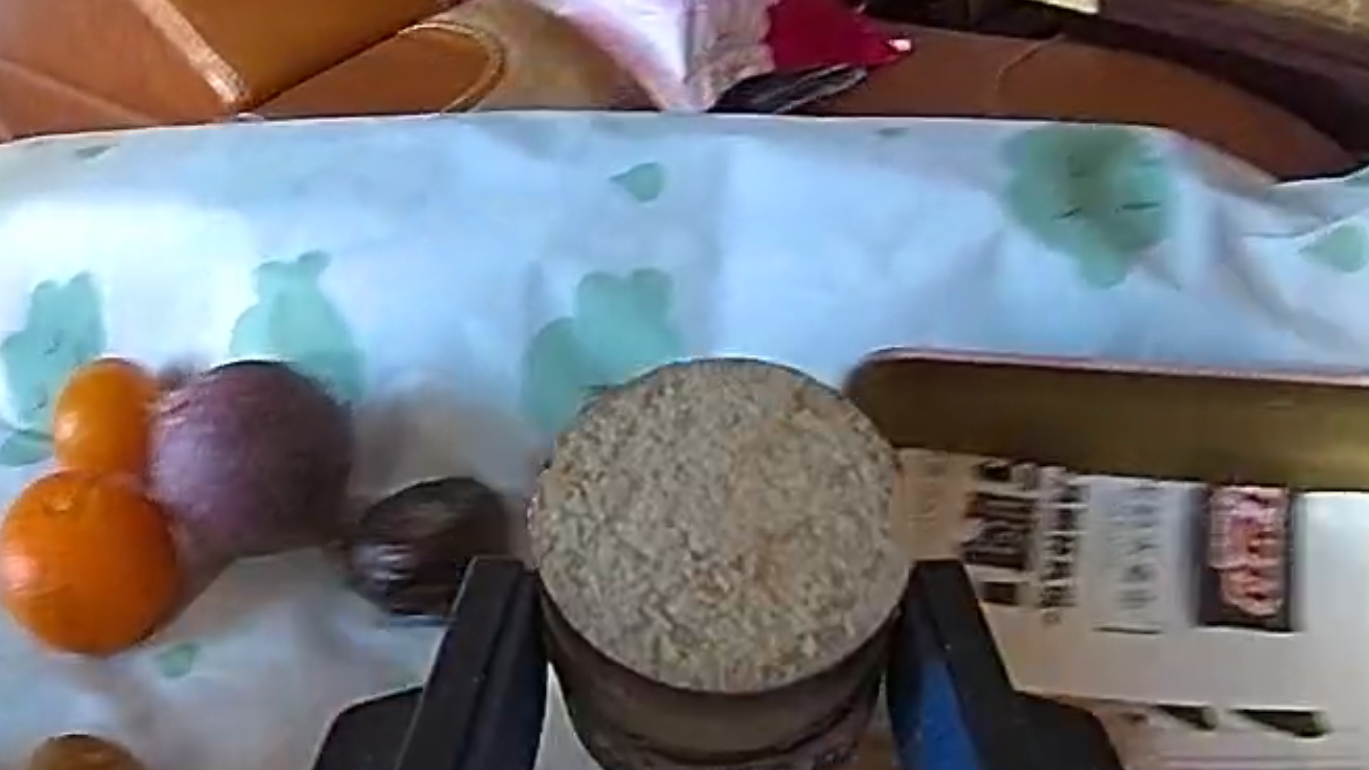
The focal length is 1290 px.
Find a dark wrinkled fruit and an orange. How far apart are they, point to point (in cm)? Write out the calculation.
Dark wrinkled fruit: at (417, 538), depth ≈ 26.6 cm
Orange: at (80, 547), depth ≈ 26.2 cm
Gap in the image plane ≈ 8.0 cm
Depth gap = 26.6 - 26.2 = 0.4 cm
Total distance = √(gap in the image plane² + depth gap²) = √(8.0² + 0.4²) = 8.0 cm
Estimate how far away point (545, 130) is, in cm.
34.4
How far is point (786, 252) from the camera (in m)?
0.302
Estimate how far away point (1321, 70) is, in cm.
135.2
